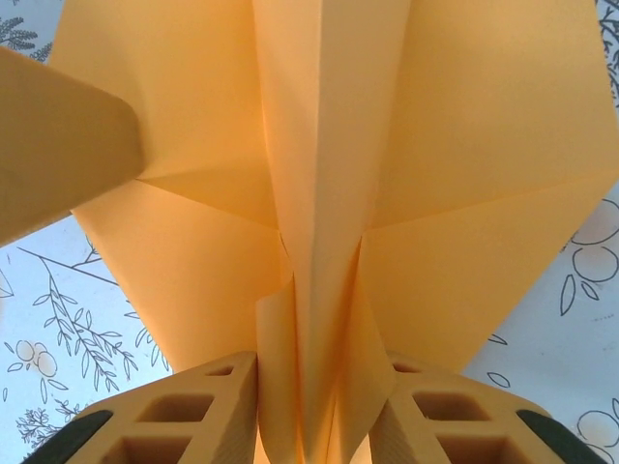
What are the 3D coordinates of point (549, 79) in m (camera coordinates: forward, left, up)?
(0.082, -0.052, 0.033)

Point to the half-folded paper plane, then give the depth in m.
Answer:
(319,145), 0.074 m

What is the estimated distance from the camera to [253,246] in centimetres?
8.7

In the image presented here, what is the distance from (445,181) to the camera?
8.4 cm

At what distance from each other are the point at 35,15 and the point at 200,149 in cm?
9.1

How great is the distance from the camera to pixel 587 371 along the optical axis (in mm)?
93

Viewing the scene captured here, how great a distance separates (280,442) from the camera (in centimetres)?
8.4

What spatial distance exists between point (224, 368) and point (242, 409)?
0.011m

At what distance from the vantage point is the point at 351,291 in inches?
3.23

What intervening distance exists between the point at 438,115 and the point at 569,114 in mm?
28

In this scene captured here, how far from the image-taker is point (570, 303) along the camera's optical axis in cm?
9.3

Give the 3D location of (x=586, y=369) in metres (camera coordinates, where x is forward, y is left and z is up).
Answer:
(0.093, -0.068, -0.034)

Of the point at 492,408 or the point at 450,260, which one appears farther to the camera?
the point at 450,260

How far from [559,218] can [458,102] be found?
3.5 centimetres

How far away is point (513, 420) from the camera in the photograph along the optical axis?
61 millimetres

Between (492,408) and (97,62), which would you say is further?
(97,62)

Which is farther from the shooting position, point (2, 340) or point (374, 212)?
point (2, 340)

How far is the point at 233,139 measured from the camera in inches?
3.34
